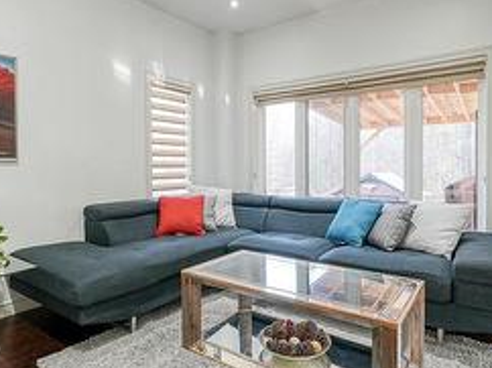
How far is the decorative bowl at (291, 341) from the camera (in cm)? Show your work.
Endpoints: (260, 337), (330, 341)
Physical size ≈ 33.2 cm
Size in the image = √((330 - 260)² + (341 - 337)²) = 70 px
Focal length ≈ 380 px
Distance from the camera = focal length × physical size / size in the image = 380 × 33.2 / 70 = 180.2 cm
